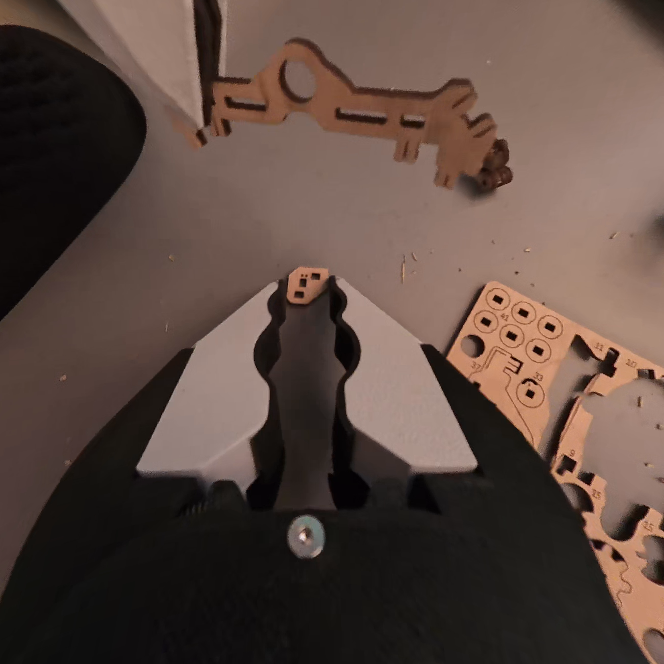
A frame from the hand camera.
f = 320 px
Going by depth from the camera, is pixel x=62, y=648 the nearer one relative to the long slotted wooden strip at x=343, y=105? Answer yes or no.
Yes
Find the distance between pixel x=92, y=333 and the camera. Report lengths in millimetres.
148 mm
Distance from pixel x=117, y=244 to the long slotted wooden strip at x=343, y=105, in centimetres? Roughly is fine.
15 cm
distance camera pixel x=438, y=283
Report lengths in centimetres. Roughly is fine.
16 cm
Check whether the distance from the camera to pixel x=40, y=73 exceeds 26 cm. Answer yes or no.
No
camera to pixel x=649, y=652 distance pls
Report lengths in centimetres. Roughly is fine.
13 cm
